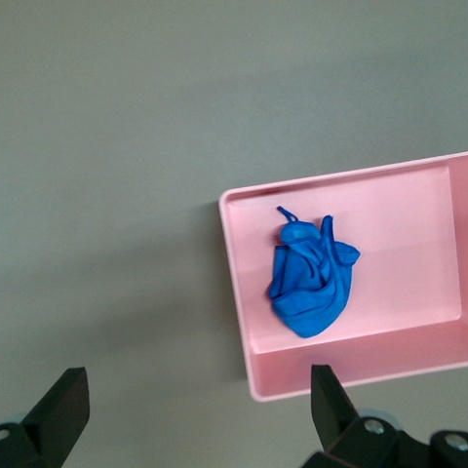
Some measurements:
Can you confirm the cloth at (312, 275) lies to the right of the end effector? yes
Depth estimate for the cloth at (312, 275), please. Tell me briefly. 469 mm.
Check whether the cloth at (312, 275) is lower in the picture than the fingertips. No.
